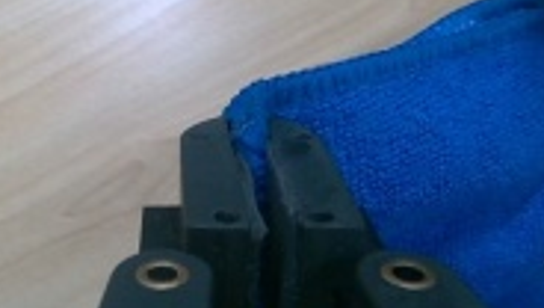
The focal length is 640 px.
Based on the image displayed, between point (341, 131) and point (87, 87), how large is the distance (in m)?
0.171

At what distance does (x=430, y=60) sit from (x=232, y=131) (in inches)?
1.82

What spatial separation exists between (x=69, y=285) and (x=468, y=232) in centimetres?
12.9

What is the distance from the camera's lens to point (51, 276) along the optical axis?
20.9 cm

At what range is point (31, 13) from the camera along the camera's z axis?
11.41 inches

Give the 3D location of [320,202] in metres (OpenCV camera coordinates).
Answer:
(0.006, 0.006, 0.082)

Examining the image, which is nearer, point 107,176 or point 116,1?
point 107,176

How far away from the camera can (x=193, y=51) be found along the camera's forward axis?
287 millimetres

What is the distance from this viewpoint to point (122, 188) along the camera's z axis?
23.6 cm

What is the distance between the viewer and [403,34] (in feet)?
1.023

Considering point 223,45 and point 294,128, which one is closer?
point 294,128

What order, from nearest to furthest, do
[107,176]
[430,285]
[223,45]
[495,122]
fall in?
[430,285] < [495,122] < [107,176] < [223,45]

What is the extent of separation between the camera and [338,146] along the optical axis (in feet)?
0.400

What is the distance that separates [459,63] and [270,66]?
0.158 meters

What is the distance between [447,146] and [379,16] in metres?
0.201

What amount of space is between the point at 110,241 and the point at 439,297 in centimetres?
16.9

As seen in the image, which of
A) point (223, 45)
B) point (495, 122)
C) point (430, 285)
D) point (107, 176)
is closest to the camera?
point (430, 285)

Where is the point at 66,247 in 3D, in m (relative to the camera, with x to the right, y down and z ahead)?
(-0.072, 0.032, 0.217)

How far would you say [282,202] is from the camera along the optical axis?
0.274ft

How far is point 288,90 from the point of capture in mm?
118

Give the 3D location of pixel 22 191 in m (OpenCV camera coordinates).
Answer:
(-0.093, 0.014, 0.228)

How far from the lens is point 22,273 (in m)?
0.208
